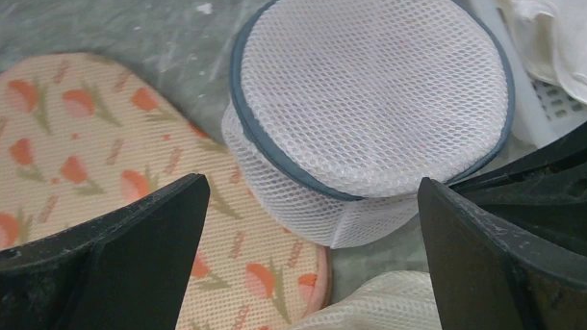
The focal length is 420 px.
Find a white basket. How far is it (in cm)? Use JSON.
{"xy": [547, 122], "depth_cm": 25.4}
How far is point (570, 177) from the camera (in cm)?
16.0
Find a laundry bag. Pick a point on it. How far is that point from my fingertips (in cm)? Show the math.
Where the fingertips would meet: at (311, 184), depth ≈ 14.9 cm
Laundry bag: at (370, 108), depth ≈ 22.3 cm
Ahead = object depth - fingertip depth = 22.3 - 14.9 = 7.4 cm
Right of the fingertips ≈ 2.9 cm
Down from the fingertips ≈ -3.2 cm
Distance = √(ahead² + right² + down²) = √(7.4² + 2.9² + (-3.2)²) = 8.6 cm
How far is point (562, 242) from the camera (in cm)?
17.9
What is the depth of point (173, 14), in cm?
37.6
